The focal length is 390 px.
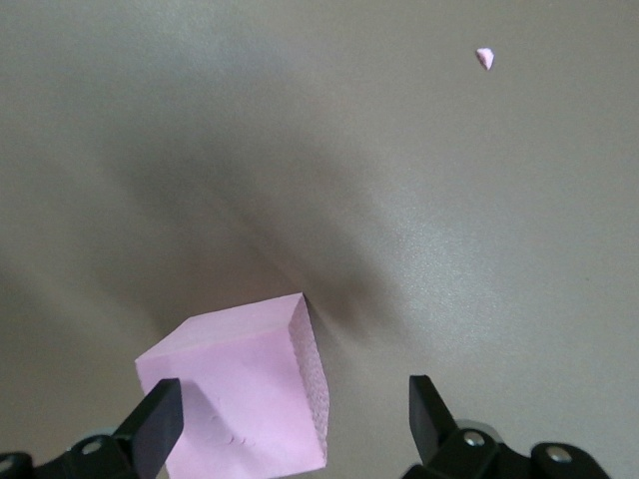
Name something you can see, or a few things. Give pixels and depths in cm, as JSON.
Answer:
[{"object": "pink crumb", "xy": [484, 58], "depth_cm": 19.0}]

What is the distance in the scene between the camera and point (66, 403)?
215mm

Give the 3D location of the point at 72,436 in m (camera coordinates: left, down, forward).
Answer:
(0.142, 0.111, 0.218)

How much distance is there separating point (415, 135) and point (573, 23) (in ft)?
0.30

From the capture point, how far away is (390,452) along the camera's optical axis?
21.4cm

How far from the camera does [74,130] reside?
199 millimetres

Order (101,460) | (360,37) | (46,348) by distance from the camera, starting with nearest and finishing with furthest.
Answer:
(101,460) → (360,37) → (46,348)

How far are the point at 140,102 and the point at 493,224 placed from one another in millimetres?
192

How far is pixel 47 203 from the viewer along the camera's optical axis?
20.4 cm

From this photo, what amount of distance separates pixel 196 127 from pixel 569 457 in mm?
197

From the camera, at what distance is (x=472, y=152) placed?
0.20m

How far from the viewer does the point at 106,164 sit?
0.20m

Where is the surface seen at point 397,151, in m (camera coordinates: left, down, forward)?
(-0.039, -0.046, 0.196)

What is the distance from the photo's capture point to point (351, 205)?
20.0cm

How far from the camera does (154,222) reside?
20.3cm

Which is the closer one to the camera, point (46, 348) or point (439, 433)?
point (439, 433)

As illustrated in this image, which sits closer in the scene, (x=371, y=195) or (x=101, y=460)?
(x=101, y=460)

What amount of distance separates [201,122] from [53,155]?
81 mm
